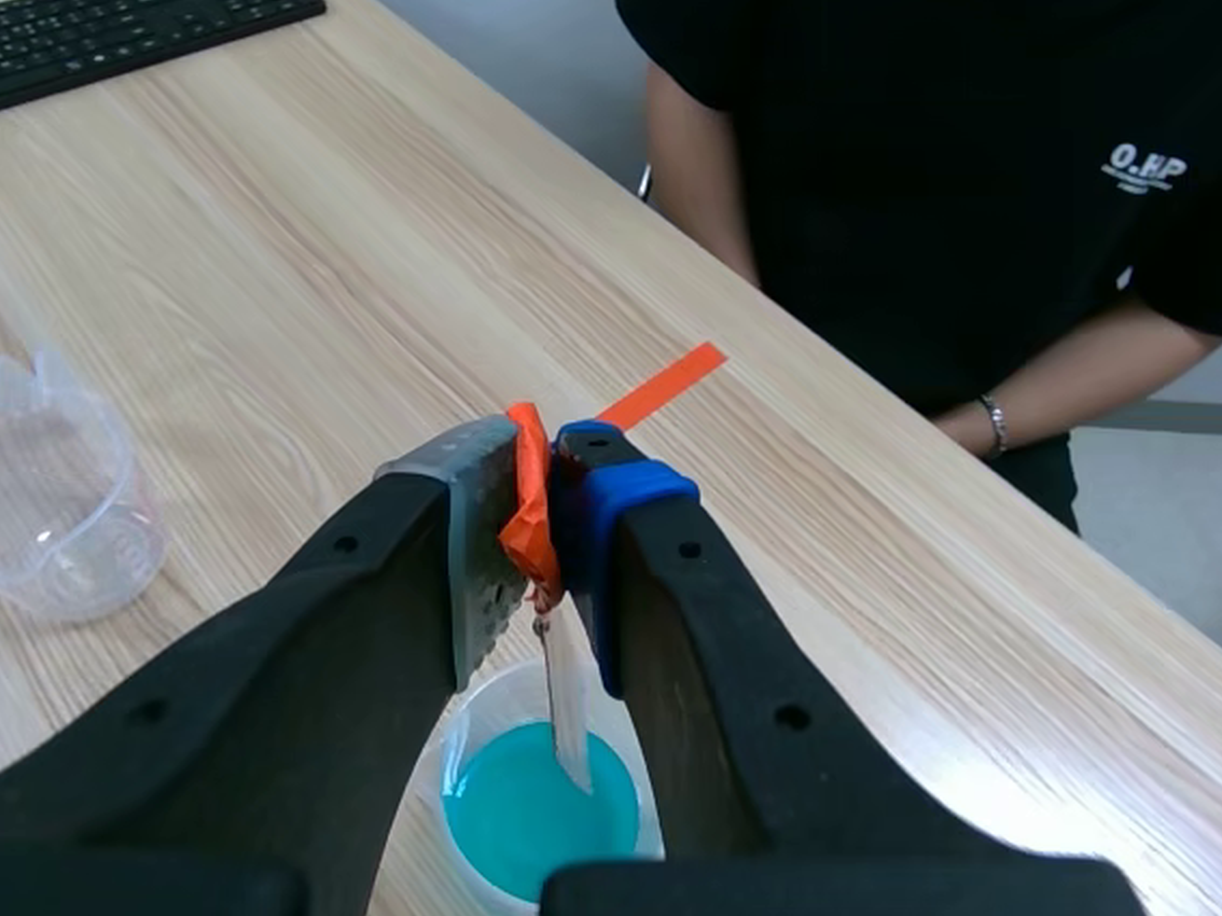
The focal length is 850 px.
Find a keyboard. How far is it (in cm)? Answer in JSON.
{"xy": [16, 50], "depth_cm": 64.8}
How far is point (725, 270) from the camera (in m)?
0.604
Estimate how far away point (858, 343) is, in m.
0.699
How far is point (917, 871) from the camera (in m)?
0.045
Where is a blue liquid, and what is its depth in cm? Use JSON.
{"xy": [522, 824], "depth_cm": 36.5}
